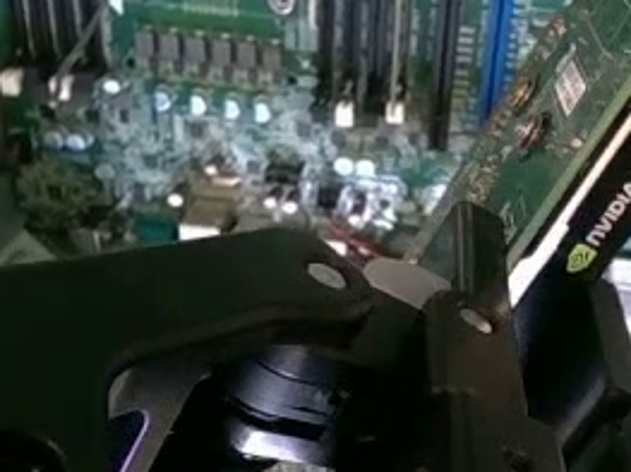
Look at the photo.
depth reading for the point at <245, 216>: 43.7 cm.
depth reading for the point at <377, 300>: 11.6 cm.
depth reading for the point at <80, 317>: 9.0 cm.
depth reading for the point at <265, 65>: 40.3 cm.
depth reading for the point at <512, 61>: 38.8 cm.
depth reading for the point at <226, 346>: 9.7 cm.
